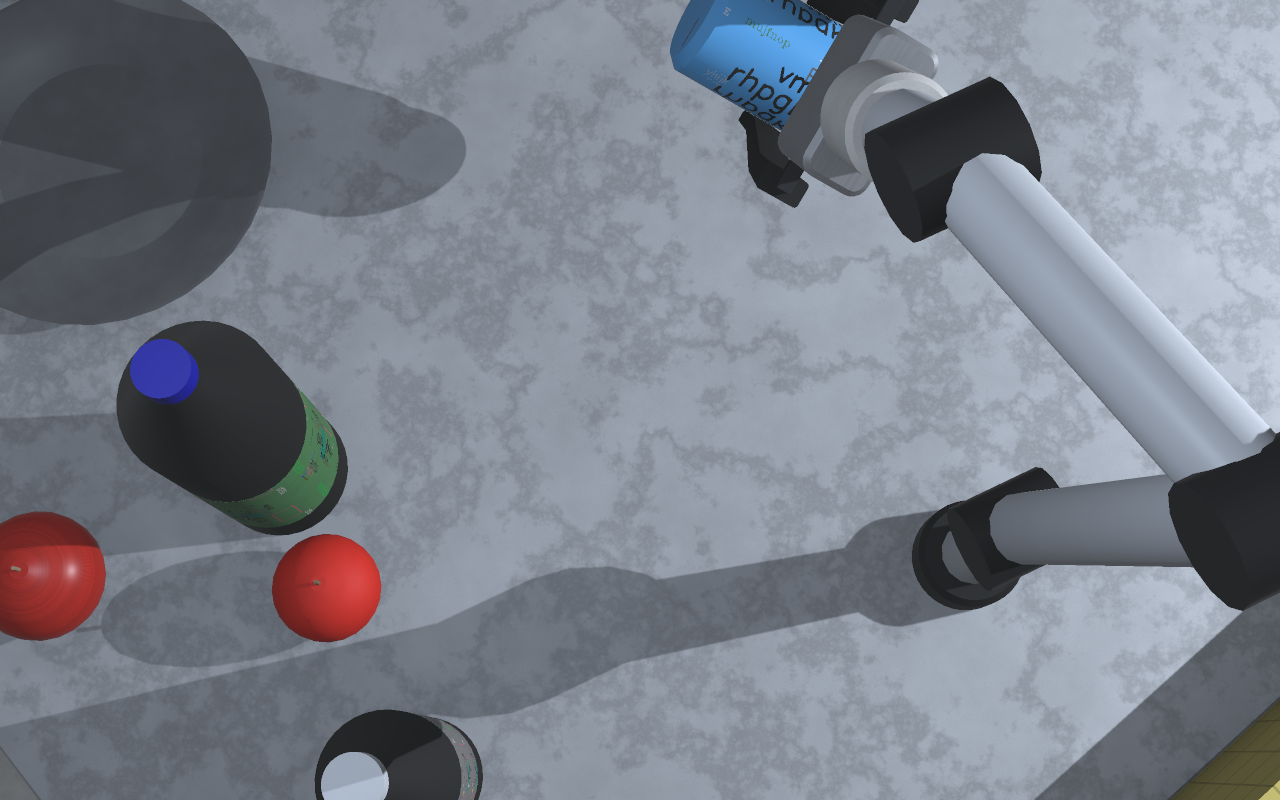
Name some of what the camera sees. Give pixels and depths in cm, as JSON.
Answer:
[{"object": "bottle", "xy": [231, 428], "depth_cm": 91.6}]

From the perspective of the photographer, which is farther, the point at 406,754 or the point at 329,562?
the point at 329,562

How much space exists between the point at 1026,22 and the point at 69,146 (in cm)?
67.1

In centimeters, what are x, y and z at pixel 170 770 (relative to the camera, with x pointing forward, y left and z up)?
(113.2, 30.2, -23.8)

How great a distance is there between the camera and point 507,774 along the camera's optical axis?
3.718ft

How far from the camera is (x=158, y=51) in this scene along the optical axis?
1.220m

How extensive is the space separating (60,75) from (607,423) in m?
0.452

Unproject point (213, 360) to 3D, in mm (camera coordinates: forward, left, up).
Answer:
(904, 219, 20)

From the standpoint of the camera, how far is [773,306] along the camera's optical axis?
3.925 ft

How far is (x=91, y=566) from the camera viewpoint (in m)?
1.105

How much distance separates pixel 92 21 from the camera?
3.997ft

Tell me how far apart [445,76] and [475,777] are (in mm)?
482

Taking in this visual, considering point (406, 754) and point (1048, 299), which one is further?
point (406, 754)

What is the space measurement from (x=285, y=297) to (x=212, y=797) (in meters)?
0.333

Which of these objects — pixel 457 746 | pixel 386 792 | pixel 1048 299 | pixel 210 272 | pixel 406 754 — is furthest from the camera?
pixel 210 272

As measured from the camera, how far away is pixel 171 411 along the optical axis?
35.02 inches

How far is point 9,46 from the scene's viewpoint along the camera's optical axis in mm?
1213

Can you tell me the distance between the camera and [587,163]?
47.86 inches
